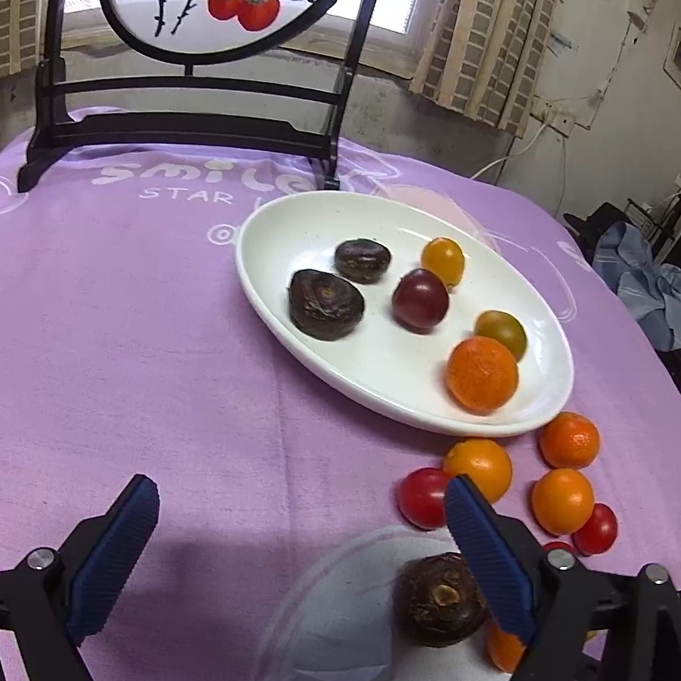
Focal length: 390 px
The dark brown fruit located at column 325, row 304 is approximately 4 cm in width.
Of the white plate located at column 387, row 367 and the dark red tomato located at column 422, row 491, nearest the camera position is the dark red tomato.
